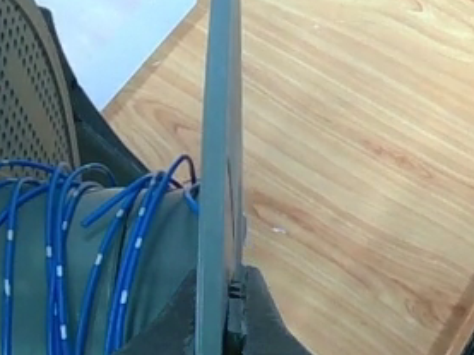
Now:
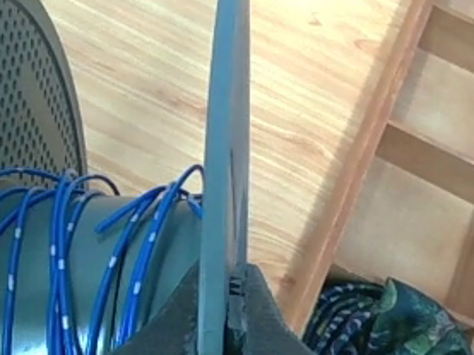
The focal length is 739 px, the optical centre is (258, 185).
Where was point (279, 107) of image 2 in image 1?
[464, 157]
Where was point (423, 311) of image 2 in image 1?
out of view
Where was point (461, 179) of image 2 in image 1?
out of view
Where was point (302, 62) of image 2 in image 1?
out of view
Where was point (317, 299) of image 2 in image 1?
out of view
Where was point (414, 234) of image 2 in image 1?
out of view
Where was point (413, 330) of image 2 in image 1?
out of view
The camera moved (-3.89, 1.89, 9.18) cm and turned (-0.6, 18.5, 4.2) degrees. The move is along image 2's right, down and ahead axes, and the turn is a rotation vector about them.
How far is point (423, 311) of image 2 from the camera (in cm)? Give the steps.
Match in image 1: out of view, so can't triangulate
Depth ≈ 34.7 cm
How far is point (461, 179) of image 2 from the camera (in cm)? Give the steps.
Match in image 1: out of view, so can't triangulate
Depth ≈ 42.3 cm
